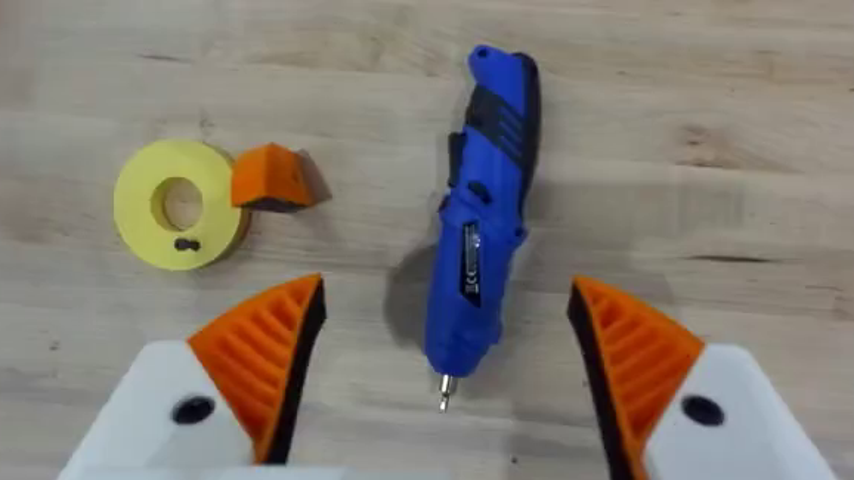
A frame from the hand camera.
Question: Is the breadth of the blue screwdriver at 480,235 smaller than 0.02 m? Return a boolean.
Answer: False

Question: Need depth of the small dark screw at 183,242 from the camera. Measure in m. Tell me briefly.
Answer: 0.36 m or so.

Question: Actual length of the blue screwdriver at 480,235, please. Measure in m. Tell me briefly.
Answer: It's about 0.20 m long.

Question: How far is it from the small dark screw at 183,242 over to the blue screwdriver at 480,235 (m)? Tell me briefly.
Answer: It's about 0.20 m.

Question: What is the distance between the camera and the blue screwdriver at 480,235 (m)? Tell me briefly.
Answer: About 0.32 m.

